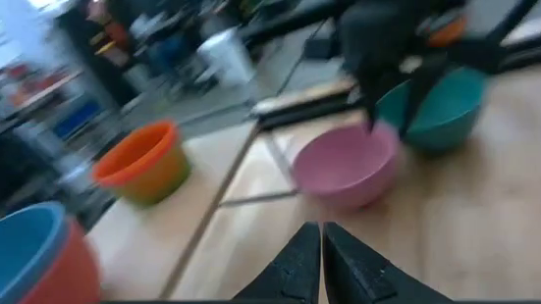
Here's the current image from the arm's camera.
nearer of the round pink plastic bowl seen at x=344, y=165 and the red bowl seen at x=67, y=289 ... the red bowl
width of the round pink plastic bowl seen at x=344, y=165 ... 5.6 inches
camera depth of the teal bowl seen at x=436, y=131 ... 16.1 inches
point-to-point distance the teal bowl seen at x=436, y=131–the red bowl seen at x=67, y=289 ... 16.5 inches
